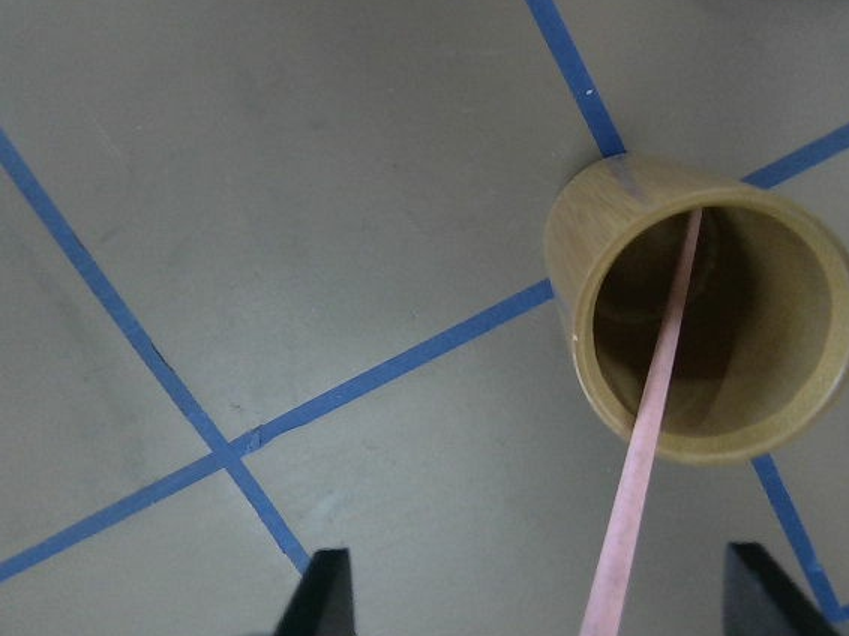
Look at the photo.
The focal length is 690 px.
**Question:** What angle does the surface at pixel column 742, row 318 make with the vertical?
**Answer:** Around 0°.

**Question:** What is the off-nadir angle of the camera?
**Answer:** Around 19°.

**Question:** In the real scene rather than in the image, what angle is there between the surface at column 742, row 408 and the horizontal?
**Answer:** Around 88°.

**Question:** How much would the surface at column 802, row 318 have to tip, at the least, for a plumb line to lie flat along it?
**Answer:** Around 0°.

